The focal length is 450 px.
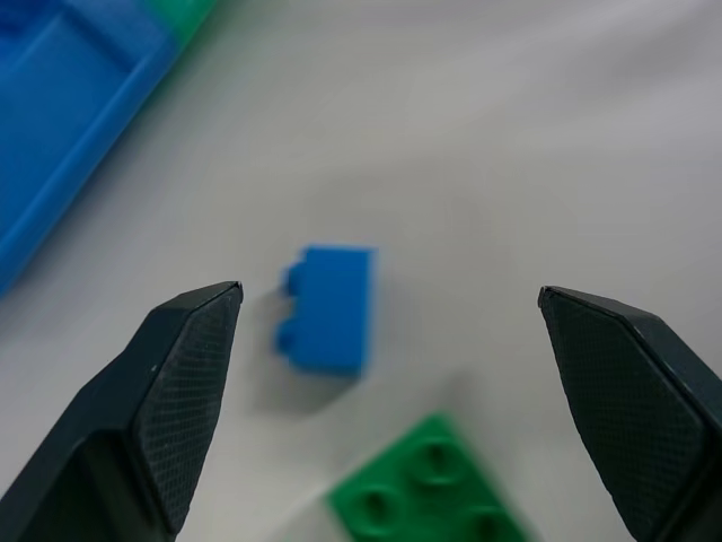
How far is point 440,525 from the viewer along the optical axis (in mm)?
87

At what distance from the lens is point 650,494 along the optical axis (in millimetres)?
65

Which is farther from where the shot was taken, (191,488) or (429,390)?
(429,390)

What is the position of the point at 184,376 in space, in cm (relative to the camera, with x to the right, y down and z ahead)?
(-2.7, 1.6, 6.9)

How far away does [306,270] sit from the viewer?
4.66 inches

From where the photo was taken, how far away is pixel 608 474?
0.244 feet

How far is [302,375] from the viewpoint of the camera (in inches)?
4.44

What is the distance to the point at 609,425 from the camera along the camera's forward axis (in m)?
0.076

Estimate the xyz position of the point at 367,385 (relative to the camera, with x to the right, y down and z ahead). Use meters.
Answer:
(0.002, 0.028, 0.110)

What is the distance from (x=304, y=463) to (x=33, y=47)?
13.8cm

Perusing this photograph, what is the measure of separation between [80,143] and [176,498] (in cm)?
10.5

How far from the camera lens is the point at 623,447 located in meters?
0.072

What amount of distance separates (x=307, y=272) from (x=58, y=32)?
10.3 centimetres

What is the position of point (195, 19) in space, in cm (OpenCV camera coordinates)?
(-5.5, -8.5, 14.7)

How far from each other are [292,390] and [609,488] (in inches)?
2.75

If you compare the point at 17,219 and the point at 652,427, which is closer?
the point at 652,427

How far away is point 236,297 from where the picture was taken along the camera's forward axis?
0.097 m

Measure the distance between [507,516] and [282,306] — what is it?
71 millimetres

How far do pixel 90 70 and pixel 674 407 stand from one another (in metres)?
0.164

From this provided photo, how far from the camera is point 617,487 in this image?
72 mm
